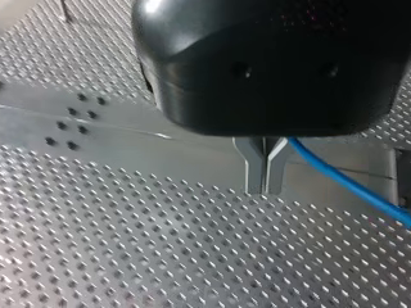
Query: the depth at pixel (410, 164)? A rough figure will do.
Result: 0.49 m.
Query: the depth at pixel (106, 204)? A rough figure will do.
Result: 0.46 m.
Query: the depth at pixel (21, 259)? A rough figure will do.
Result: 0.42 m.
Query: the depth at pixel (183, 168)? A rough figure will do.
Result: 0.50 m.
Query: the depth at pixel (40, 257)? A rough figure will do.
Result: 0.42 m.
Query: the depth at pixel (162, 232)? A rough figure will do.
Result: 0.44 m.
